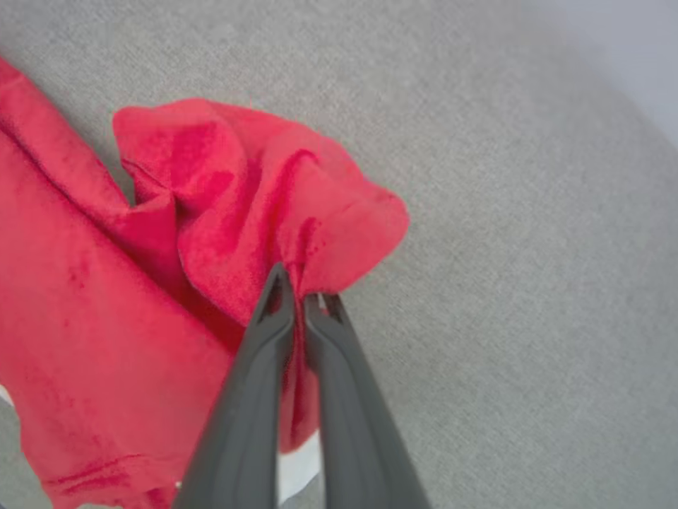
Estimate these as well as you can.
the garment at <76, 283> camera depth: 13.8 centimetres.
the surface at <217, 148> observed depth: 15.5 centimetres.
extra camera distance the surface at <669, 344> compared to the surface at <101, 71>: 9.9 centimetres.
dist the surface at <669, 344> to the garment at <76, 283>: 38.7 centimetres.
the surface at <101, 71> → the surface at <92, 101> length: 1.9 centimetres.
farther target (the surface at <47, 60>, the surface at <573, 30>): The surface at <573, 30>.
